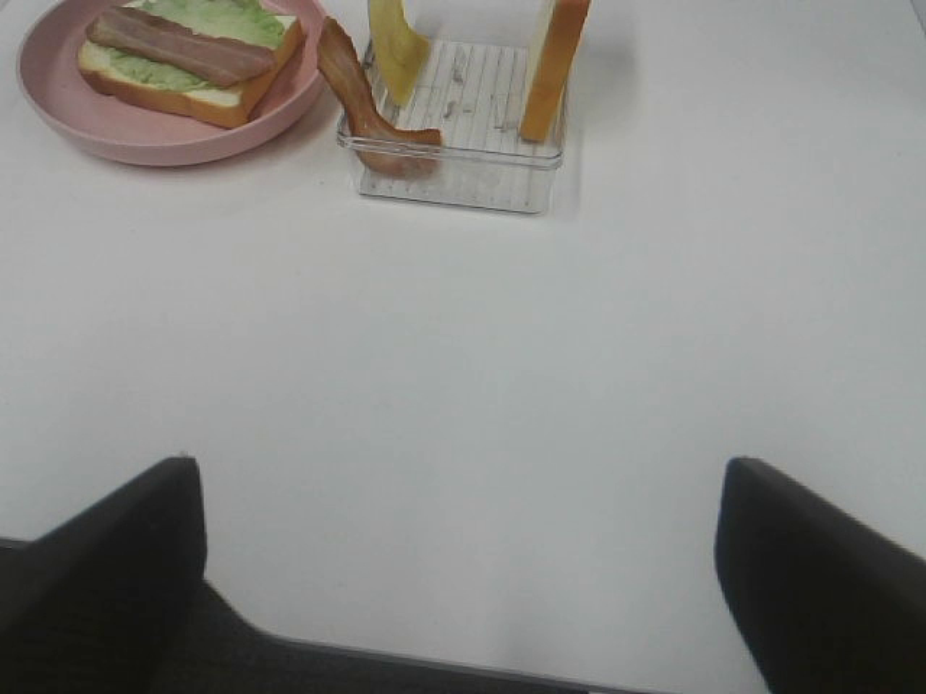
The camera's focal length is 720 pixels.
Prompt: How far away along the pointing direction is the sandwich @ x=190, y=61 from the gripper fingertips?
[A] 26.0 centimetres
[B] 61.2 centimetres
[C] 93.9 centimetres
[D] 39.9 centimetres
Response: [D]

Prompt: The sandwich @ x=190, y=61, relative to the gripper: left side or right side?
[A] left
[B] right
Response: [A]

